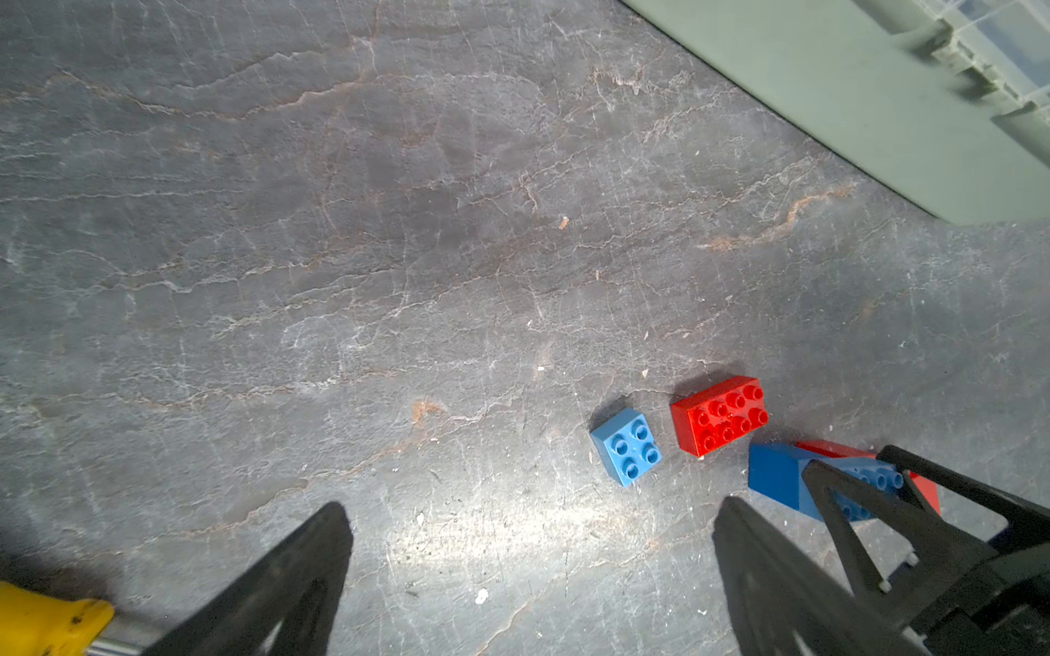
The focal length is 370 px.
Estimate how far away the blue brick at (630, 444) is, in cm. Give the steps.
Actual span ≈ 3.6 cm
Edge pixels: (603, 463), (651, 431)
Span in the image = √((651 - 603)² + (463 - 431)²) = 58 px
Depth = focal length × actual span / span in the image = 370 × 3.6 / 58 = 23.0 cm
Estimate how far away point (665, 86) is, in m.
0.262
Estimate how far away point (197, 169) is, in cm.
18.0
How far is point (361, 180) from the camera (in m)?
0.202
